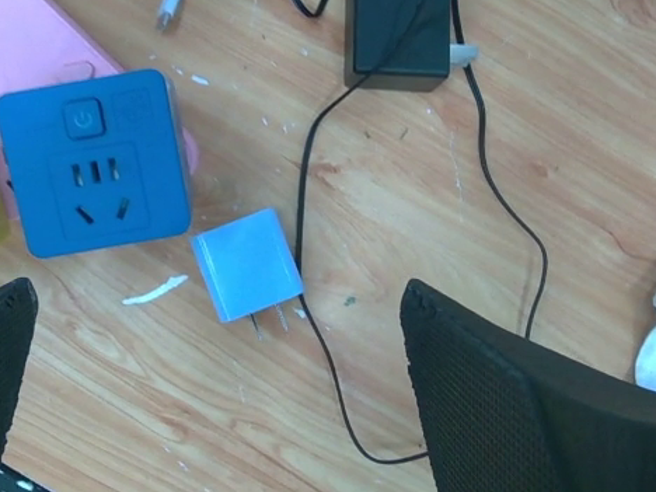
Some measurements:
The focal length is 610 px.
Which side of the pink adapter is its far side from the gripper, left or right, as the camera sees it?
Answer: Left
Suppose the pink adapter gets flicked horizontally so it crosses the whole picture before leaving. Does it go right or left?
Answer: Right
